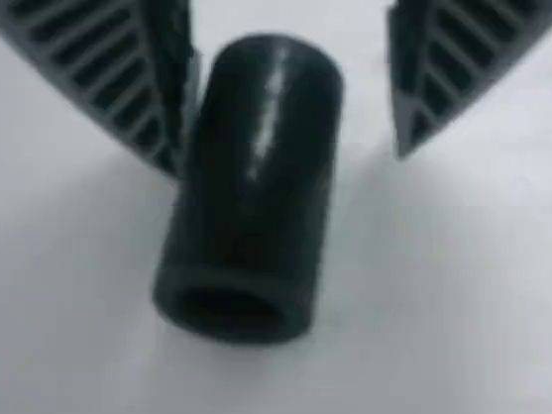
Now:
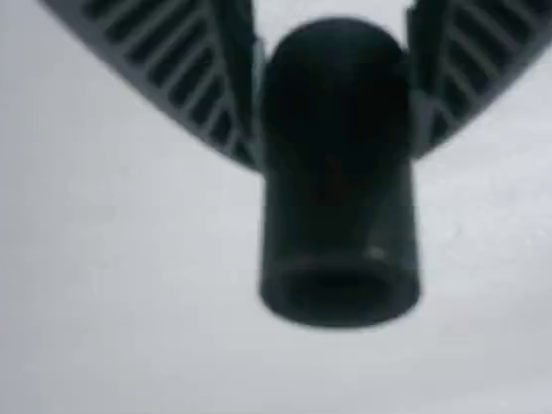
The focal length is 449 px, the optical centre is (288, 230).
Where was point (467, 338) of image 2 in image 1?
[480, 358]
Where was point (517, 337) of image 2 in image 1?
[548, 352]
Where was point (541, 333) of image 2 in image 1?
out of view
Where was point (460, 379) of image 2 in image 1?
[467, 404]
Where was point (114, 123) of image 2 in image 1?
out of view
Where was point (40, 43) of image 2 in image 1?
out of view
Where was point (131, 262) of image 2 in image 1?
out of view
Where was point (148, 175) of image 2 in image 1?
out of view
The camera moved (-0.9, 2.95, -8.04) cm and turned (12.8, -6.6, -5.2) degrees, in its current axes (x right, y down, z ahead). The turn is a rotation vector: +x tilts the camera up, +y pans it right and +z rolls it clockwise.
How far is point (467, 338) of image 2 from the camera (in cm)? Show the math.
Same point in image 1: (480, 358)
Lens distortion: small
Without the rotation = (480, 358) rotated by (-12.8, 6.6, 5.2) degrees = (550, 512)
Disparity in y = 512 - 338 = 174 px
Pixels from centre = 512 - 230 = 282 px
Depth = (focal length · move down - pixels from centre · move ahead) / disparity = (449 · 2.95 - 282 · (-8.04)) / 174 = (1324.55 - (-2267.28)) / 174 = 3591.83 / 174 = 20.6 cm
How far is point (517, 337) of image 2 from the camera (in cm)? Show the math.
Same point in image 1: (548, 352)
Lens distortion: small
Without the rotation = (548, 352) rotated by (-12.8, 6.6, 5.2) degrees = (635, 516)
Disparity in y = 516 - 337 = 179 px
Pixels from centre = 516 - 230 = 286 px
Depth = (focal length · move down - pixels from centre · move ahead) / disparity = (449 · 2.95 - 286 · (-8.04)) / 179 = (1324.55 - (-2299.44)) / 179 = 3623.99 / 179 = 20.2 cm
